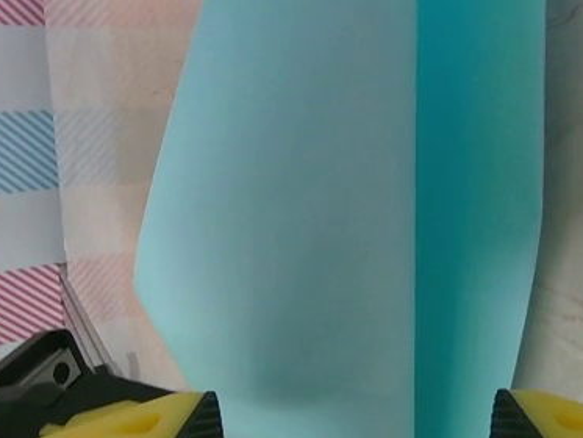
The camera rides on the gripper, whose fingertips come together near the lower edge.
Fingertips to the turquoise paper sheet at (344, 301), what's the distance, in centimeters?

The turquoise paper sheet at (344, 301) is 1.8 centimeters away.

